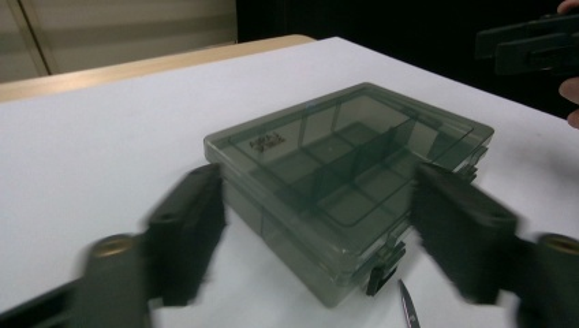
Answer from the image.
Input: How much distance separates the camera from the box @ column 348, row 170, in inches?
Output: 9.5 in
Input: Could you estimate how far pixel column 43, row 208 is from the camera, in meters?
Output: 0.201 m
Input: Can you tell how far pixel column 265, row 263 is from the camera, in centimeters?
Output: 19.0 cm
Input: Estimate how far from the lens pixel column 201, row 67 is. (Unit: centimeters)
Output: 41.2 cm
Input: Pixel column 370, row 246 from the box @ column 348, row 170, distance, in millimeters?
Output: 102 mm
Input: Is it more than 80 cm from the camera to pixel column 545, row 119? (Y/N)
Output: N
